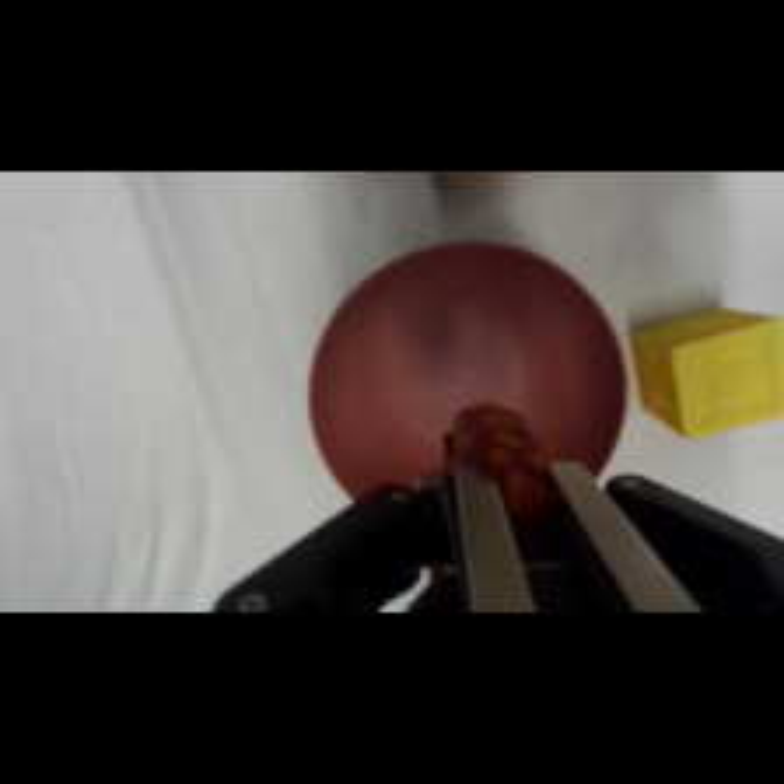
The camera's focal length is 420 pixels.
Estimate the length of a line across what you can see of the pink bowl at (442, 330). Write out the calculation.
Physical size ≈ 16.7 cm
Opposite edges: (312, 380), (618, 349)
Size in pixels = sqrt((618 - 312)^2 + (380 - 349)^2) = 308 px
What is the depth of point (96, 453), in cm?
32.6
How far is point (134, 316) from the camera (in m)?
0.294
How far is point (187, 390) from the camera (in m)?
0.306
